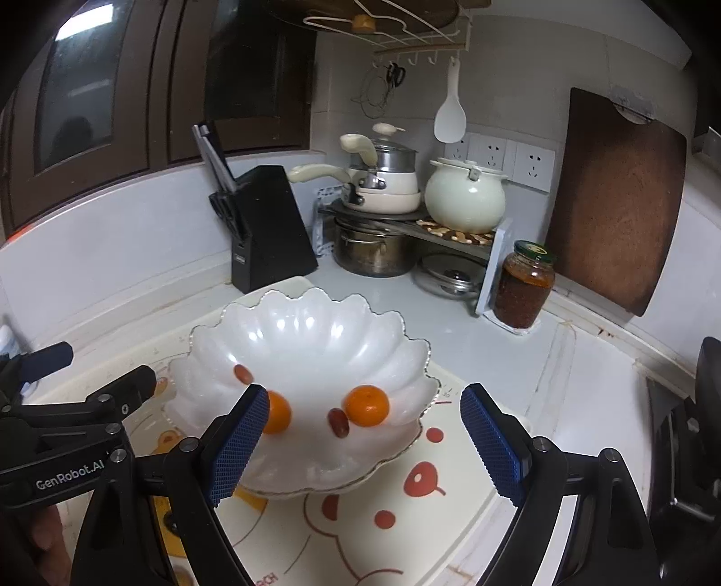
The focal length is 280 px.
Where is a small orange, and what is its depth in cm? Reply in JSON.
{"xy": [366, 405], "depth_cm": 26.7}
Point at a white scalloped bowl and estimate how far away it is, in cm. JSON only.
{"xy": [311, 346], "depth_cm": 37.5}
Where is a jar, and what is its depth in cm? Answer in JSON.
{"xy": [527, 281], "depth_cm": 40.8}
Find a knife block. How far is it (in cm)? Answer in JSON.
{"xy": [271, 251], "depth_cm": 48.1}
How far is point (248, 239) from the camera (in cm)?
44.1
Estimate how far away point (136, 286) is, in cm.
39.7
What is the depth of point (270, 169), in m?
0.418
